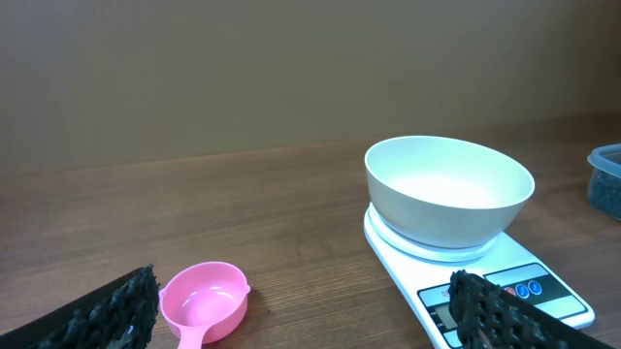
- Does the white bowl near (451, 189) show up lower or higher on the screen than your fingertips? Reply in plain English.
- In the camera image, the white bowl near (451, 189) appears higher than the fingertips.
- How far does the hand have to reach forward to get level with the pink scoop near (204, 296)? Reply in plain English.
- The approach depth from the fingertips to the pink scoop near (204, 296) is about 14.8 cm.
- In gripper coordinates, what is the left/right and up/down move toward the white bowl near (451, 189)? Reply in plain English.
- Aligning the claw with the white bowl near (451, 189) in the gripper frame takes 17.7 cm to the right and 11.8 cm down.
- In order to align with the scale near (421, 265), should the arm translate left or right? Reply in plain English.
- Measured against the claw, the scale near (421, 265) lies right.
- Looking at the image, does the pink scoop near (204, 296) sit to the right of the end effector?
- nope
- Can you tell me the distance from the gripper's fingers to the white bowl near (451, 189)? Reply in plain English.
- From the fingertips, the distance to the white bowl near (451, 189) comes to 35.0 cm.
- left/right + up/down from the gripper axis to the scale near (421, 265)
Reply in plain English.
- The sideways and vertical offset from the gripper's axis to the scale near (421, 265) is 11.0 cm to the right and 14.6 cm down.
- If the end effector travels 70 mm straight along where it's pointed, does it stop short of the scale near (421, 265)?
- yep
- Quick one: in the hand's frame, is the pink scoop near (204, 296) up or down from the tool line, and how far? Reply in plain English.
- The up/down move of the end effector in its own frame that lines it up with the pink scoop near (204, 296) is 16.5 cm down.
